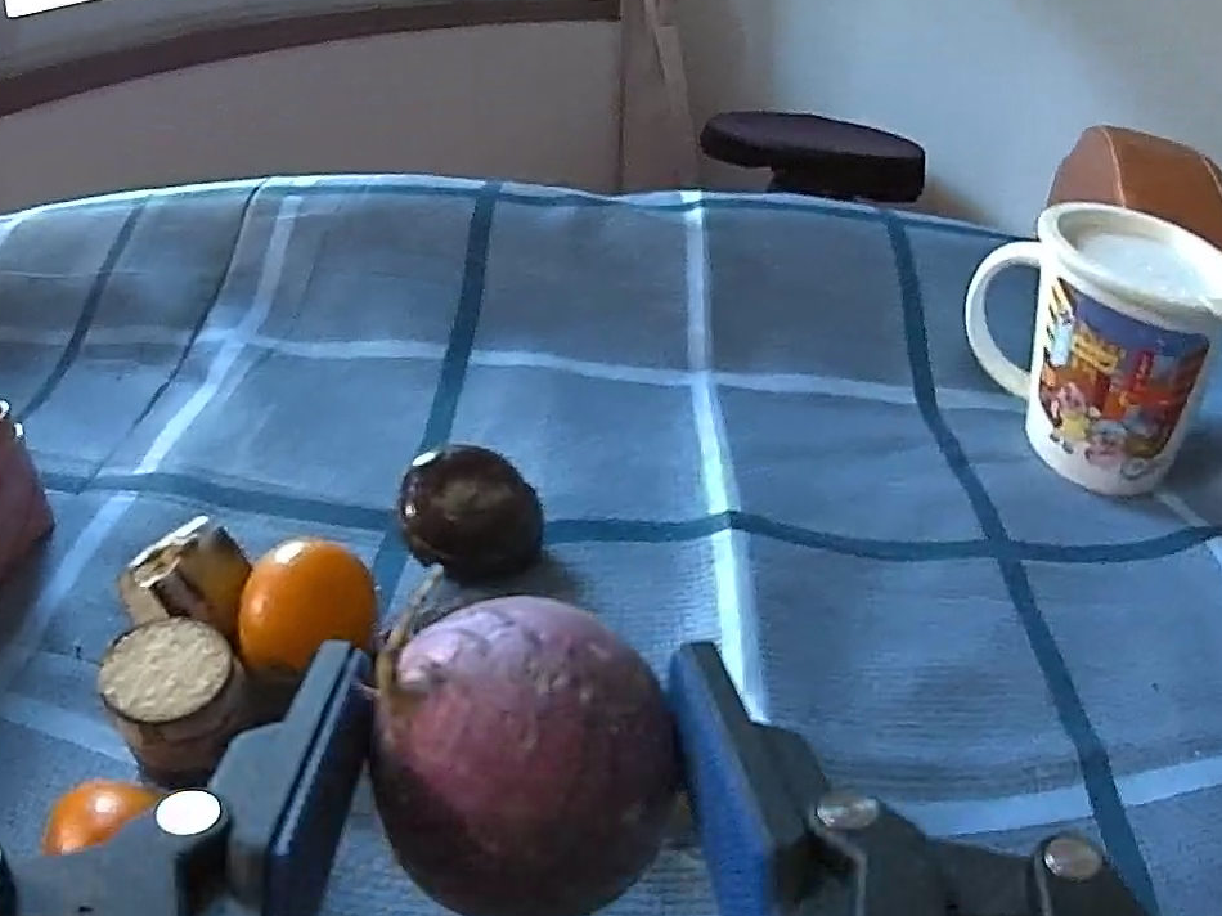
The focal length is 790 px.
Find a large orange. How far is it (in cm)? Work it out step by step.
Location: (304, 592)
Edges: (239, 605), (376, 605)
Span in pixels = 376 - 239 = 137 px
True span ~ 3.5 cm
Distance = focal length * true span / span in pixels = 790 * 3.5 / 137 = 20.2 cm
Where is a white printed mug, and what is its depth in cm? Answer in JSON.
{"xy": [1140, 308], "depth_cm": 20.7}
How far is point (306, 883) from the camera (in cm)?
7.7
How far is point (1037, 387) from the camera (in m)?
0.28
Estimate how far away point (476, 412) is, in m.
0.31
